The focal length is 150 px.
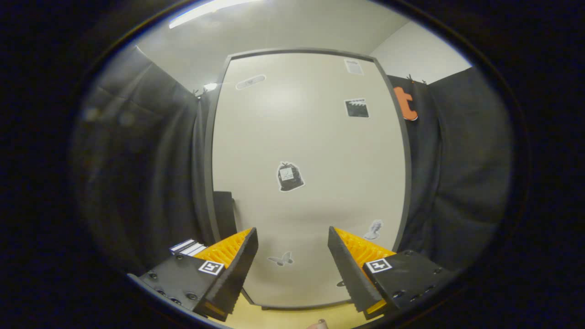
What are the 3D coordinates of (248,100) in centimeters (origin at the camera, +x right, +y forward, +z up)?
(-9.4, 25.5, 15.9)

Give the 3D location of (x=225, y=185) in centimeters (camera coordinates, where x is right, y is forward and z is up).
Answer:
(-12.8, 24.5, -3.0)

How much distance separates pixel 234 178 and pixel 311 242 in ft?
0.638

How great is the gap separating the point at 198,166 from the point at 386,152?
0.916 metres

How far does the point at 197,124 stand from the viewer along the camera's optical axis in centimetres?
79.2

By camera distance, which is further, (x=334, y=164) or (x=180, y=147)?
(x=180, y=147)

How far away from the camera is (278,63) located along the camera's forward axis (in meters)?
0.263

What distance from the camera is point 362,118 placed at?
25.8cm

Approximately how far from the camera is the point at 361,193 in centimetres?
25.3

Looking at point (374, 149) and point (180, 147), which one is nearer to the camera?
point (374, 149)

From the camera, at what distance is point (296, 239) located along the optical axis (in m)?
0.249

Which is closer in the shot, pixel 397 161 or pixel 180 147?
pixel 397 161

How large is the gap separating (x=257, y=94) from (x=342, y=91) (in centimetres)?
17.4

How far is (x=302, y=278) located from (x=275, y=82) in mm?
486

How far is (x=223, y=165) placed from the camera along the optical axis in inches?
9.71

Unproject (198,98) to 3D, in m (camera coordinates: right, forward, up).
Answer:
(-0.733, 0.812, 0.621)

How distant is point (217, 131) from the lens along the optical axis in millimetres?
247

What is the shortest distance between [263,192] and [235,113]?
0.179 meters

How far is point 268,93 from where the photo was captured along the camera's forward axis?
0.257 meters

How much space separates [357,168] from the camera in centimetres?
25.4

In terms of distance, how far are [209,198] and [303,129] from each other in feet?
0.716
